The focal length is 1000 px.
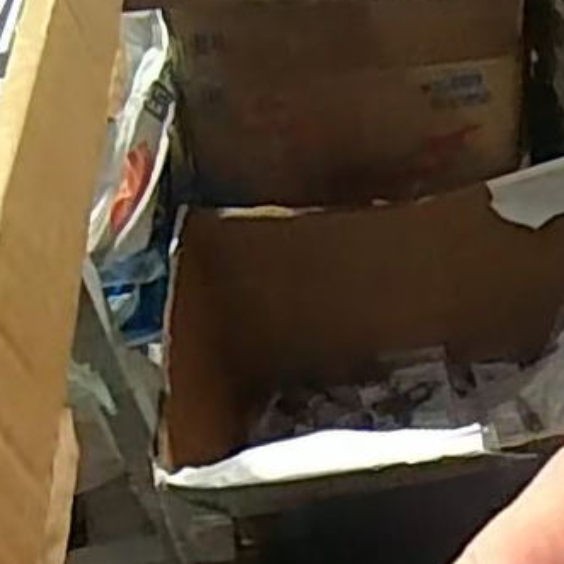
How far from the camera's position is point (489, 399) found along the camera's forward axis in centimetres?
98.2

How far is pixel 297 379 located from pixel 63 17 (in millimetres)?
736

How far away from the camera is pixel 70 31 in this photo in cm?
36.8

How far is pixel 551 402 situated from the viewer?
36.36 inches

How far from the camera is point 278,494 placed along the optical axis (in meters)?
0.719

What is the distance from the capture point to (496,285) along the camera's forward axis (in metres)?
1.016

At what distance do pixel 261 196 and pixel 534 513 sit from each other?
0.724 m

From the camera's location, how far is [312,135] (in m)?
0.894

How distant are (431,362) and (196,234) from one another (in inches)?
12.61

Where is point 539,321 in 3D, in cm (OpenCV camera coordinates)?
(27.6, 4.2, 106.0)

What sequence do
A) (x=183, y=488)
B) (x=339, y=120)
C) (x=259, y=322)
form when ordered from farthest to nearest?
(x=259, y=322) → (x=339, y=120) → (x=183, y=488)

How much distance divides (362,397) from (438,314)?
4.59 inches

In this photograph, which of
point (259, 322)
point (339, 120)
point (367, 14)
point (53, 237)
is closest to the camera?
point (53, 237)

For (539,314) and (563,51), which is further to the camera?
(539,314)

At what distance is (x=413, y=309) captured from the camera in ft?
3.346

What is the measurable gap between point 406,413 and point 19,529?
2.585 feet

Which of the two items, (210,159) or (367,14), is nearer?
(367,14)

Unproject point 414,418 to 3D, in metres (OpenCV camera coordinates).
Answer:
(0.136, 0.138, 1.022)

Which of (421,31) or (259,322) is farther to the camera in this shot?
(259,322)

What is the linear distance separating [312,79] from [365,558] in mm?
405

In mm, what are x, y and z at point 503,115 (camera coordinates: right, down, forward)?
(197, -148, 868)

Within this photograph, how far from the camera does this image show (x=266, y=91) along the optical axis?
34.01 inches

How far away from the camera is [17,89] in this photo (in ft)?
1.051
